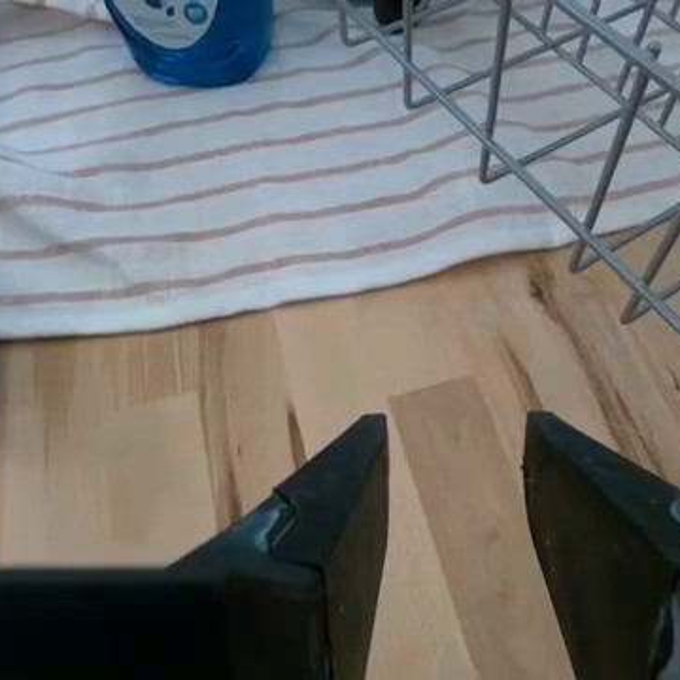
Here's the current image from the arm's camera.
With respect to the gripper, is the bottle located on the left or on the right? left
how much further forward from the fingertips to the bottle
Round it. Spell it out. twelve inches
